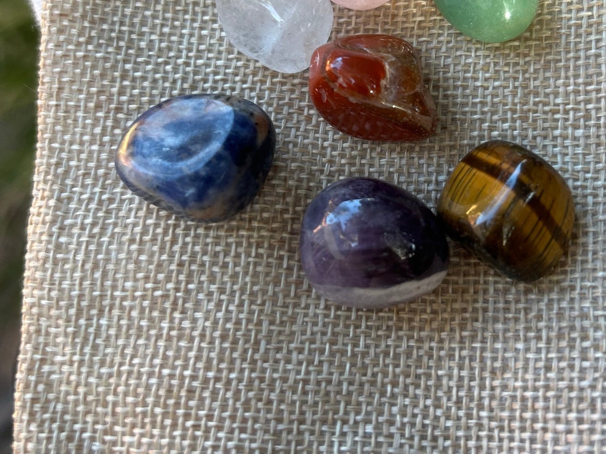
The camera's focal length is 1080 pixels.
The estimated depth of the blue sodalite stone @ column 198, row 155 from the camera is six inches.
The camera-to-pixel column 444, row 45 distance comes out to seven inches.
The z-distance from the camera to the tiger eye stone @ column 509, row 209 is six inches.
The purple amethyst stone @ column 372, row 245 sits six inches from the camera.
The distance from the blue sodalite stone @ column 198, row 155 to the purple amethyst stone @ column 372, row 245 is one inch.
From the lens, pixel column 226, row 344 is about six inches away.
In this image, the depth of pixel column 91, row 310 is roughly six inches.
